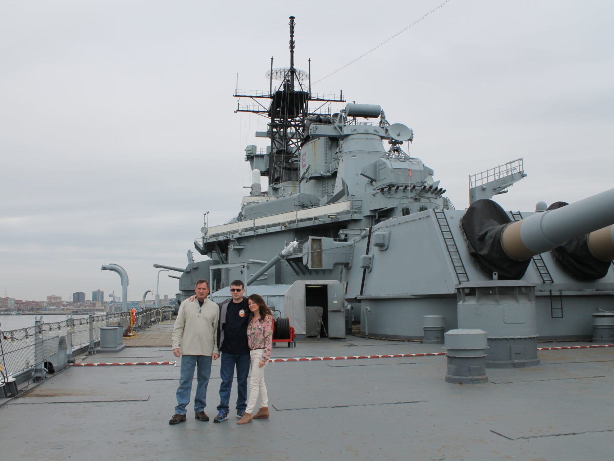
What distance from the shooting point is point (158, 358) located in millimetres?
10158

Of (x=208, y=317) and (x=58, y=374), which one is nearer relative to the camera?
(x=208, y=317)

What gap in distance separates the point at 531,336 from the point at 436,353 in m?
2.22

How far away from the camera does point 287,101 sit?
39.4 m

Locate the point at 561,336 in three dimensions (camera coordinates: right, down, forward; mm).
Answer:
(5095, 2122, 11340)

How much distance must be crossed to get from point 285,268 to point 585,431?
52.2 ft

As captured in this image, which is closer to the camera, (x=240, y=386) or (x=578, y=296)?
(x=240, y=386)

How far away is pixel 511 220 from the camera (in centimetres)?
1207

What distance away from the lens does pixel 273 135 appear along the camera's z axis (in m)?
38.9

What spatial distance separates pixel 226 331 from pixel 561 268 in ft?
29.9

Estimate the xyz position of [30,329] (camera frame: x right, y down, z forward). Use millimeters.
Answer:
(-3670, 1314, 7492)

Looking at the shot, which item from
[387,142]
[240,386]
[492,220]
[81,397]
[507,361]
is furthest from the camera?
[387,142]

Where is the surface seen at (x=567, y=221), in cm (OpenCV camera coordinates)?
(379, -13, 822)

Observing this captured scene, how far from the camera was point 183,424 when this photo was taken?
15.8 ft

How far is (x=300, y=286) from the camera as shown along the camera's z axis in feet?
43.6

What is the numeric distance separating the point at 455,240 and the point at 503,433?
7.79 m

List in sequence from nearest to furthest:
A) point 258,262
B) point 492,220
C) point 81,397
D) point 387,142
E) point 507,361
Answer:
point 81,397 → point 507,361 → point 492,220 → point 258,262 → point 387,142

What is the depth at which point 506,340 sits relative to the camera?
7.76 metres

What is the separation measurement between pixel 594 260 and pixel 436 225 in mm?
3203

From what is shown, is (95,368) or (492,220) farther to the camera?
(492,220)

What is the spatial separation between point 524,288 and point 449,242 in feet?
12.0

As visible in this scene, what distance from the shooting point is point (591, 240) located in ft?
37.0

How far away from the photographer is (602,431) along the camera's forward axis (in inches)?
168
